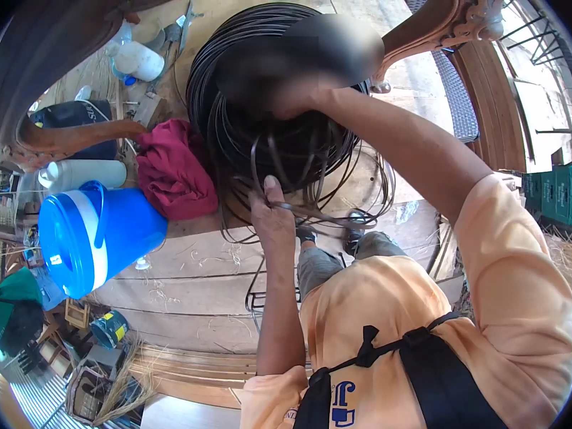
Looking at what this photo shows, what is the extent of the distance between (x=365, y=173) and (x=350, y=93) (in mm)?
201

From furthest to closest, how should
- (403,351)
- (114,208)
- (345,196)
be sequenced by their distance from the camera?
(345,196) > (114,208) > (403,351)

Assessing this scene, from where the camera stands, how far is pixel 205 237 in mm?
1212

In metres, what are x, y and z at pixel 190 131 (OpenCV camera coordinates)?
(-0.171, -0.152, 0.350)

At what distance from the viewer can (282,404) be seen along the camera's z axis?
0.22 m

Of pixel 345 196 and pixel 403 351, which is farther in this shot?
pixel 345 196

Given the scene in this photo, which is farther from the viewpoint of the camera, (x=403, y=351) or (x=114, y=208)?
(x=114, y=208)

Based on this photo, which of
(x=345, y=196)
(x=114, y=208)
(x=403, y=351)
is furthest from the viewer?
(x=345, y=196)

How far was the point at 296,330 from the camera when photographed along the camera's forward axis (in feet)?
1.04

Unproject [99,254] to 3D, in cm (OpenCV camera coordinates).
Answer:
(-26.8, 5.5, 22.7)

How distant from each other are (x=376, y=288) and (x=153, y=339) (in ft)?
6.55

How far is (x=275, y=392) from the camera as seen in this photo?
0.23 meters

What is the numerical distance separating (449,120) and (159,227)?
2.226 feet

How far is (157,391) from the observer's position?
119.6 centimetres

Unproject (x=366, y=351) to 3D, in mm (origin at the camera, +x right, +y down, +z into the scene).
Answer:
(105, 175, 229)

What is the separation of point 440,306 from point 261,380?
31.5cm

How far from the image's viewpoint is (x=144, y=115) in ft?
1.22

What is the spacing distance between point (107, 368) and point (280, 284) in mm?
2305

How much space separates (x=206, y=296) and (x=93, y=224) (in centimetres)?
126.3

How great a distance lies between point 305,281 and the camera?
68.5 centimetres

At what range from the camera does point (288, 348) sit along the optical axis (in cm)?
29.4

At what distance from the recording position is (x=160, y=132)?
32.6 centimetres
